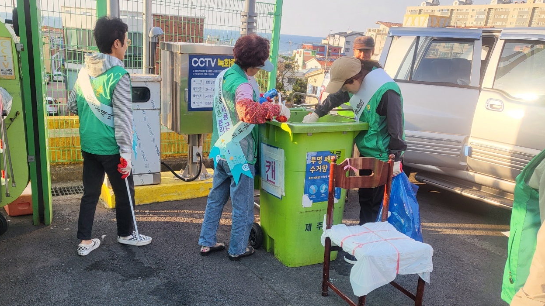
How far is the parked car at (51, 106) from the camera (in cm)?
544.1
